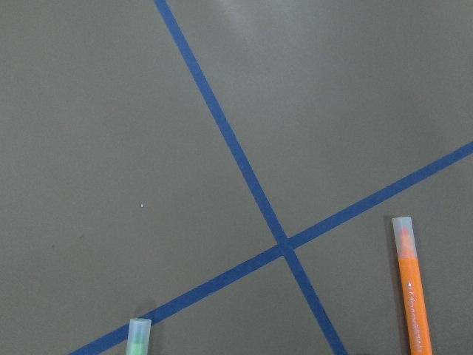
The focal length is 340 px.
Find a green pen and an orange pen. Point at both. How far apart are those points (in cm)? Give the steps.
Green pen: pixel (138, 336), depth ≈ 24.9 cm
Orange pen: pixel (413, 296), depth ≈ 28.3 cm
Difference in the image plane ≈ 21.8 cm
Depth difference = 28.3 − 24.9 = 3.4 cm
Straight-line distance = √(difference in the image plane² + depth difference²) = √(21.8² + 3.4²) = 22.1 cm
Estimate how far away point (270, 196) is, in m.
0.30
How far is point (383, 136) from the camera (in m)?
0.33
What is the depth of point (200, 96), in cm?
30.9
